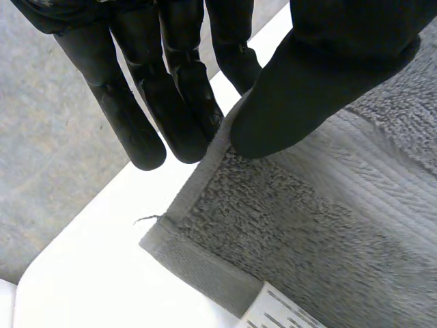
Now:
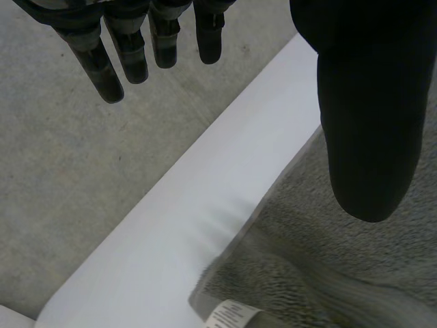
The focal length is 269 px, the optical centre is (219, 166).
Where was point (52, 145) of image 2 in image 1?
[30, 110]
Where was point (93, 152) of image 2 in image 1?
[74, 120]
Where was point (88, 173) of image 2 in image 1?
[68, 141]
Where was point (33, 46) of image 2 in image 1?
out of view
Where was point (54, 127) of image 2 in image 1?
[32, 91]
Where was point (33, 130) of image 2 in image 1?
[7, 93]
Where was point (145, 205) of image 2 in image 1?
[127, 174]
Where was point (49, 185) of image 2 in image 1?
[27, 152]
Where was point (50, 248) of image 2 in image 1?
[29, 215]
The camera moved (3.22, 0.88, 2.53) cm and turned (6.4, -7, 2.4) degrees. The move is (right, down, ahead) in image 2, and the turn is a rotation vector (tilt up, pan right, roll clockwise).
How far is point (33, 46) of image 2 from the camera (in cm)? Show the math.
Match in image 1: out of view, so can't triangulate
Depth ≈ 49.4 cm
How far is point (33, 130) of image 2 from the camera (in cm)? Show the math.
Match in image 1: (7, 93)
Lens distortion: small
With the camera's turn undone = (7, 93) rotated by (-6.4, 7, -2.4) degrees = (58, 136)
Shift in x = 58 - 33 = 25 px
Pixels from centre = 58 - 219 = -161 px
Depth = (focal length * move right - pixels from centre * move ahead) / shift = (269 * 3.22 - (-161) * 2.53) / 25 = (866.18 - (-407.33)) / 25 = 1273.51 / 25 = 50.9 cm
